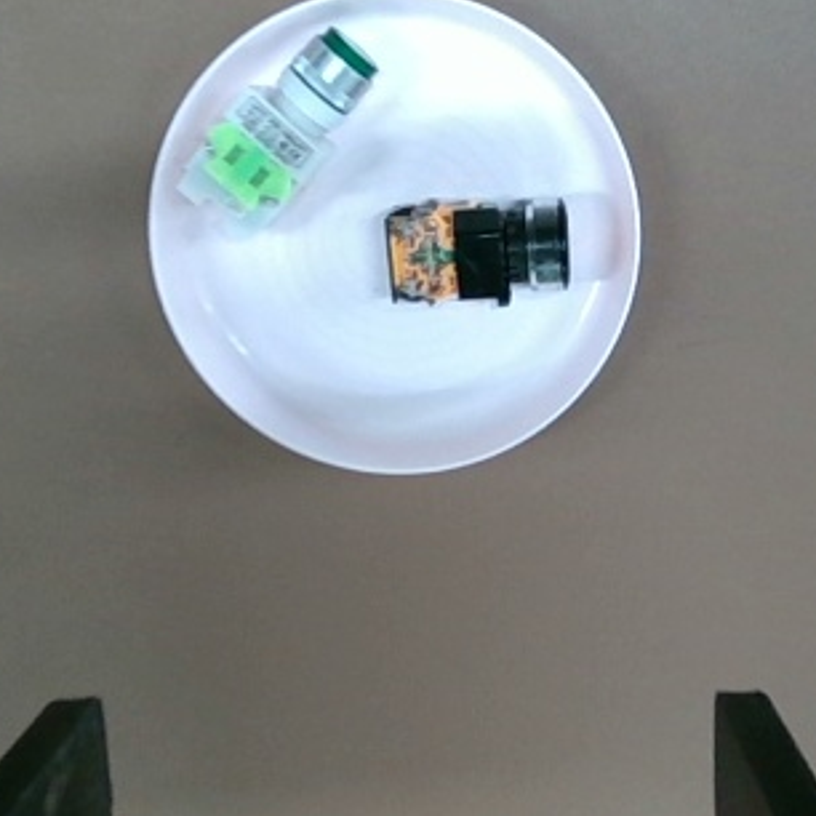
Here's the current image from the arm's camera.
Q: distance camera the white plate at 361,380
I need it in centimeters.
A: 41.7
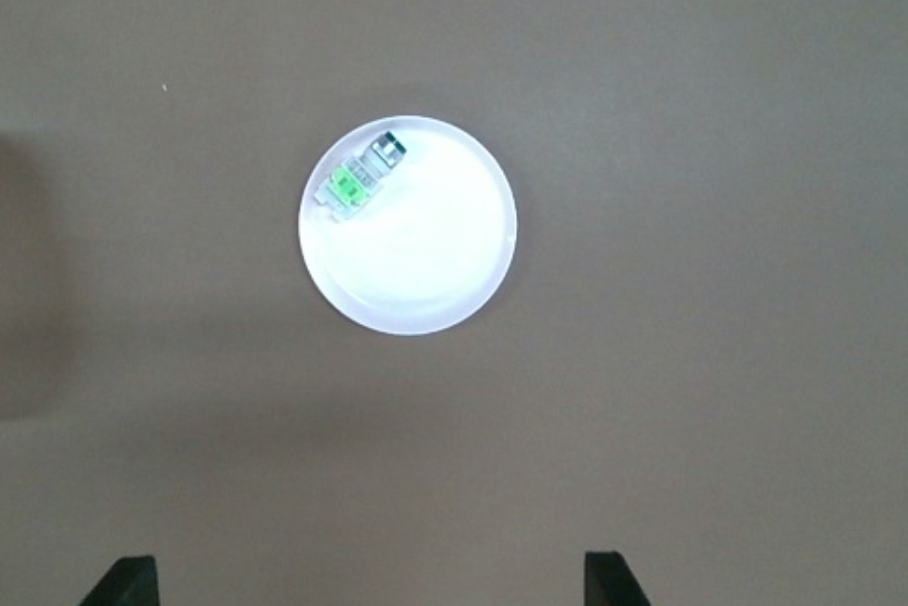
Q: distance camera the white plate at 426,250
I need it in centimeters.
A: 62.6
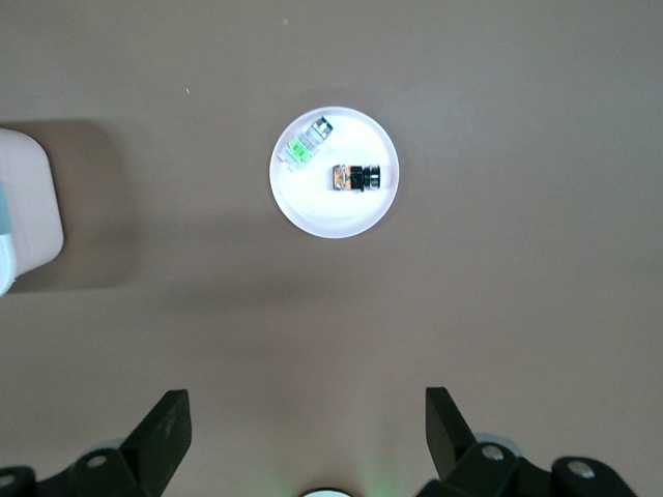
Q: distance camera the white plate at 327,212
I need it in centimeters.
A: 59.6
